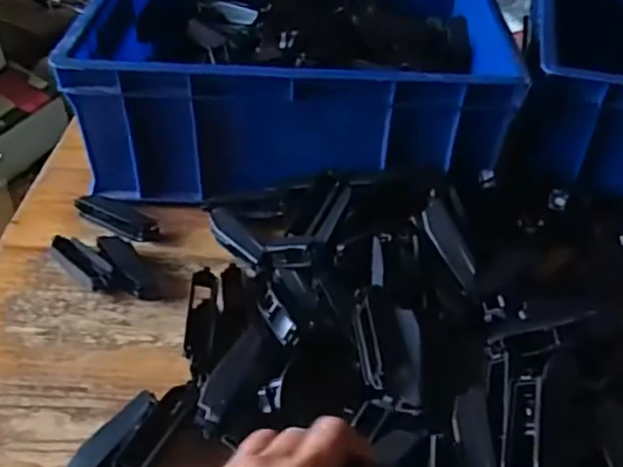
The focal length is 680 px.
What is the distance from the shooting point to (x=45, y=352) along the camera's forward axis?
44.1 cm

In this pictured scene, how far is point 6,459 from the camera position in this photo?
0.38 meters

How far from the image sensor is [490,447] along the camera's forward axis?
0.35 metres

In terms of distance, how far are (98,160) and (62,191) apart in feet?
0.21

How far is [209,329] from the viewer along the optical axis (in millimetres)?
421

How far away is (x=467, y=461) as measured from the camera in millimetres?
350

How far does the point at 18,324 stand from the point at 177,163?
166 mm

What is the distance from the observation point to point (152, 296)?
0.47 metres

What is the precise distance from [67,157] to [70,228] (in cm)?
9.3

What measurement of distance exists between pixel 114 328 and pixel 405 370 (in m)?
0.20

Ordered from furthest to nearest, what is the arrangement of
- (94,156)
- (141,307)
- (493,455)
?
1. (94,156)
2. (141,307)
3. (493,455)

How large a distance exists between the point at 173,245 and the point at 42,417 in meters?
0.16

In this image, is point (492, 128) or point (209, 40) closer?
point (492, 128)

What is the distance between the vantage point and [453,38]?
24.71 inches

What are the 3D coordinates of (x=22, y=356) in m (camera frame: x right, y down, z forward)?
(-0.187, 0.080, 0.438)

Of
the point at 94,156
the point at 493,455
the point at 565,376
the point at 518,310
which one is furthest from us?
the point at 94,156

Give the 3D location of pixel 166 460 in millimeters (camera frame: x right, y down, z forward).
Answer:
(-81, 128, 381)

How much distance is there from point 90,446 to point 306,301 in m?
0.15

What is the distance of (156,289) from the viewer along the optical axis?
1.532 feet

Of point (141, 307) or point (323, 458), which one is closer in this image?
point (323, 458)

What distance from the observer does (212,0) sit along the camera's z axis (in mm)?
653

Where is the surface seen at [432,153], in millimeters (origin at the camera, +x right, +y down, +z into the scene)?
(93, -61, 517)
